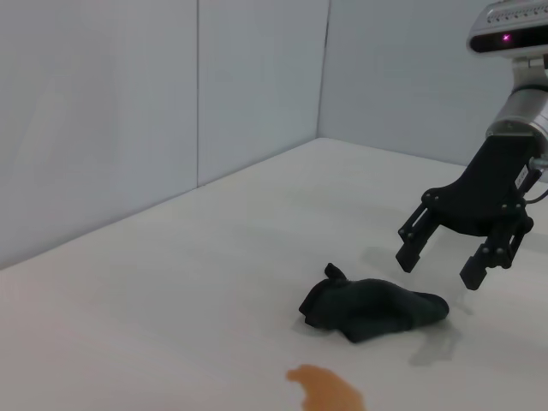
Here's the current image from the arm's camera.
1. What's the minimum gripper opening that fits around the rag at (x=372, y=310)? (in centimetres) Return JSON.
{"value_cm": 5.8}
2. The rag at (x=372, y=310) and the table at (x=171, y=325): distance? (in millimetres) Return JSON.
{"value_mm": 182}
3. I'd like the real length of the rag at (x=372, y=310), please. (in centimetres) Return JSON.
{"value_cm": 11.2}
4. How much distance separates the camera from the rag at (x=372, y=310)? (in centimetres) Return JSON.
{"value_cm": 47.6}
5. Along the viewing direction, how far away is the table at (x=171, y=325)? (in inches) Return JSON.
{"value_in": 18.5}
